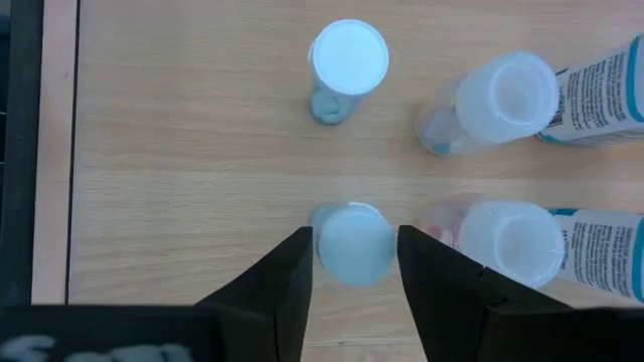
Query: Tell me the distance from the viewpoint to the spot at pixel (x=621, y=47). (in mm) Digits only.
Result: 135
Query: Tell me the distance from the viewpoint to the spot at pixel (x=373, y=202). (in mm) Digits only.
Result: 170
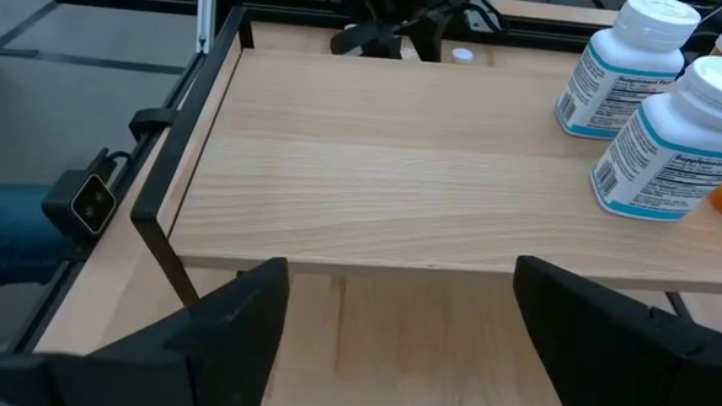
Query: Tell me the distance from the viewpoint to the spot at pixel (x=429, y=242). (in mm) Digits only.
Result: 207
Query: Tell me the distance from the viewpoint to the spot at pixel (x=245, y=174). (in mm) Digits only.
Result: 229
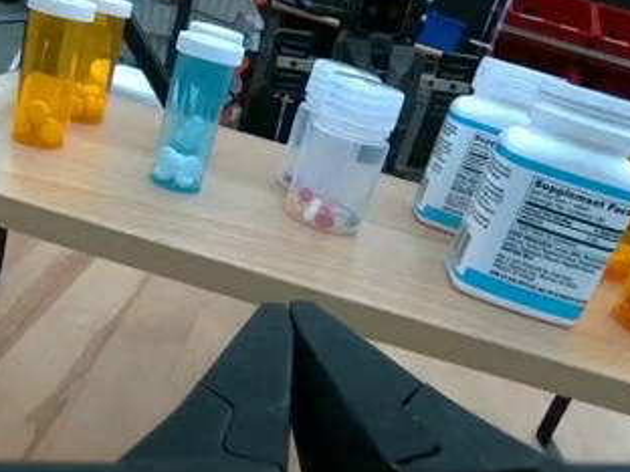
Query: Tell me the distance from the viewpoint to the spot at pixel (x=507, y=138). (in mm) Digits only.
Result: 248
Query: Tell me the distance from the viewpoint to the spot at pixel (x=336, y=420). (in mm) Digits only.
Result: 76
